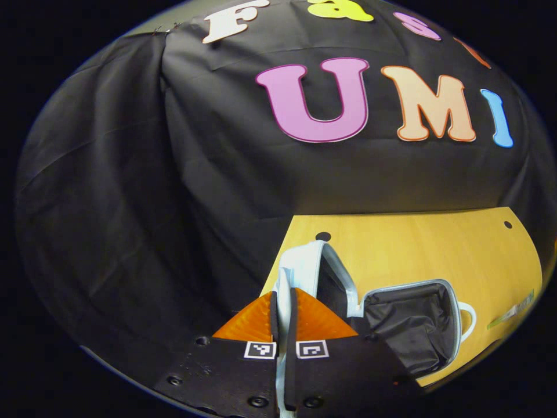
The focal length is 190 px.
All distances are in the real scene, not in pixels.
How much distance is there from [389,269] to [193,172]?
76.6 centimetres

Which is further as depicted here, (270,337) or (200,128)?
(200,128)

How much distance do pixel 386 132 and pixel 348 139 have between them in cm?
12.1

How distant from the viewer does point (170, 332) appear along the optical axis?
0.446m

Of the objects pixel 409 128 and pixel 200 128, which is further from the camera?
pixel 200 128

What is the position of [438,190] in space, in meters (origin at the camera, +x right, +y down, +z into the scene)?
(0.569, -0.081, 0.479)

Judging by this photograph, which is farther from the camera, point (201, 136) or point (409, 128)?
point (201, 136)

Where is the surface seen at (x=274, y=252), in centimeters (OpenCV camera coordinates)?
(-2.0, 24.9, 92.0)

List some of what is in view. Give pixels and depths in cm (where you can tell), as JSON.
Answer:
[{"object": "suitcase", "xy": [407, 320], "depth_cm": 26.8}, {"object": "skin care tube", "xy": [512, 310]}]

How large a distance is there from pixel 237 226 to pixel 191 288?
0.371m

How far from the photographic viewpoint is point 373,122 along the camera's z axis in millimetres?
421

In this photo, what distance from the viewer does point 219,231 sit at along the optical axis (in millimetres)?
808

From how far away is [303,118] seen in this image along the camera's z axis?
0.477 m

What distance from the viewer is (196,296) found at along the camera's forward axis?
637 millimetres

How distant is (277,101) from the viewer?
18.13 inches

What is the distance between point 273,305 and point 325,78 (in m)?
0.561

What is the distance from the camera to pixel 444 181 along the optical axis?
1.475ft

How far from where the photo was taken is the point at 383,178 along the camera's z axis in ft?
1.742
